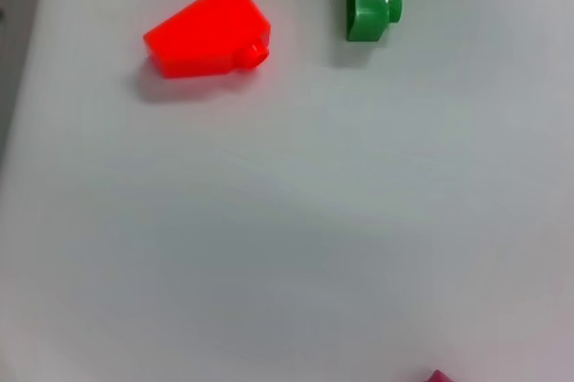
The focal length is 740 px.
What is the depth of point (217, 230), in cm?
20.9
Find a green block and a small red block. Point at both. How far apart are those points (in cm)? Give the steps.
Green block: pixel (375, 4), depth ≈ 20.8 cm
Small red block: pixel (219, 34), depth ≈ 20.8 cm
Gap in the image plane ≈ 4.4 cm
Depth gap = 20.8 - 20.8 = 0.0 cm
Distance = √(gap in the image plane² + depth gap²) = √(4.4² + 0.0²) = 4.4 cm
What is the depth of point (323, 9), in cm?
22.3
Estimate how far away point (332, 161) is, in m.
0.21
